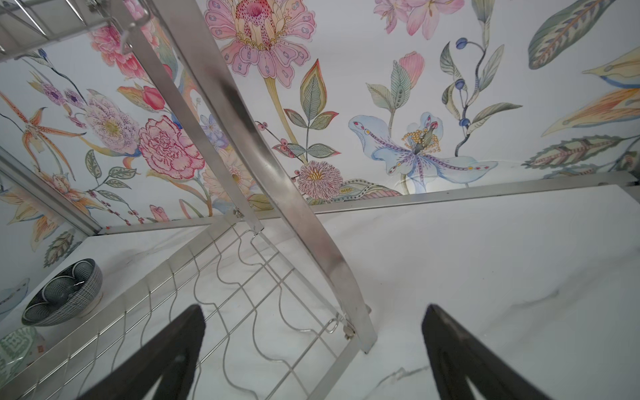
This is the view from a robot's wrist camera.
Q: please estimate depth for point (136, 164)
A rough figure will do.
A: 19 inches
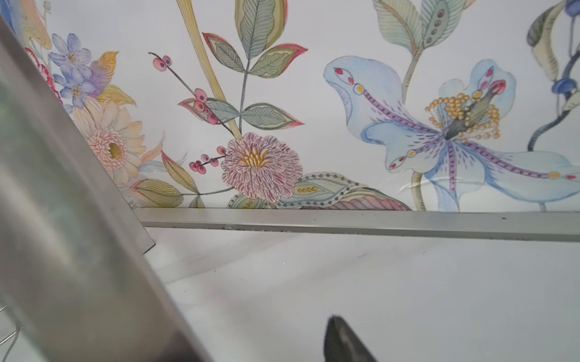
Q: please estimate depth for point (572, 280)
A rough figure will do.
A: 10 inches
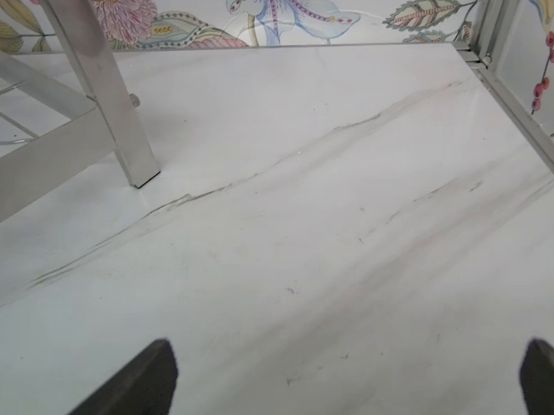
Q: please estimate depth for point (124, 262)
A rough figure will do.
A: 10 inches
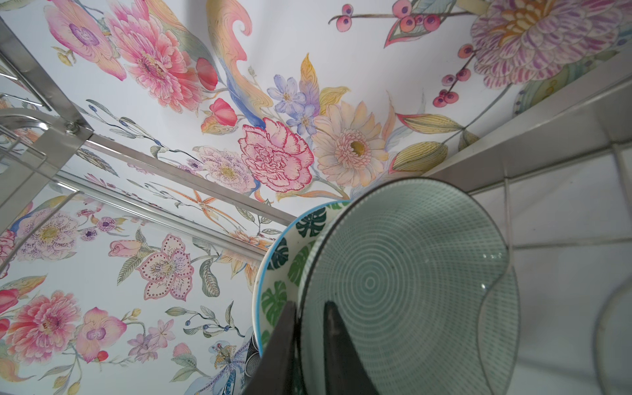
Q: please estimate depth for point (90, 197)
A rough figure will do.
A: 25 inches
